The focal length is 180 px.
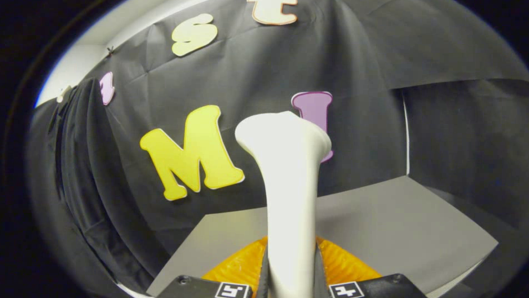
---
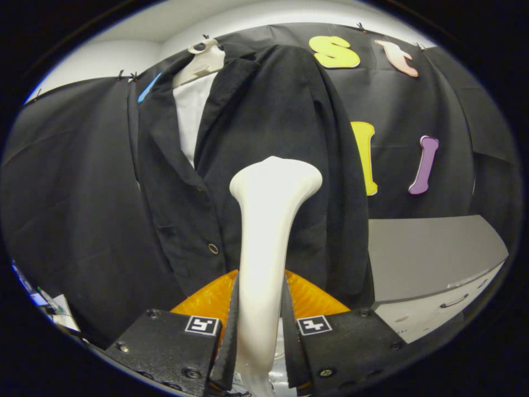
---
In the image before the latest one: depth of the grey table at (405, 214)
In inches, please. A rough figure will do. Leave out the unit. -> 8
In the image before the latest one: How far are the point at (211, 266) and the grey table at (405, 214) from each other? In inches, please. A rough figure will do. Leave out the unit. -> 13
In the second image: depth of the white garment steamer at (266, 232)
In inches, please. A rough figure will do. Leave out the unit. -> 5
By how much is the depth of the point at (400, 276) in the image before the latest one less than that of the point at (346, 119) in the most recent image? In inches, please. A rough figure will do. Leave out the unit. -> 7
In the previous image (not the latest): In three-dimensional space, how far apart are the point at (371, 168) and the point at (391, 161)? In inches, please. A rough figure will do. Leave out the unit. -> 3
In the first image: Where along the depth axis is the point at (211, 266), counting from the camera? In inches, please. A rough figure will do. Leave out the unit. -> 8
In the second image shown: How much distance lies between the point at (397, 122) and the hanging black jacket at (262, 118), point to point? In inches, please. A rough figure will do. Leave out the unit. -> 23
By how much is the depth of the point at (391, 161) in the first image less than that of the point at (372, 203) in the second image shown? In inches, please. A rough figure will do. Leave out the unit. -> 4
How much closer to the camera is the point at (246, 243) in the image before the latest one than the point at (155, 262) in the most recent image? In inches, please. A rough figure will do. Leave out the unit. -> 23
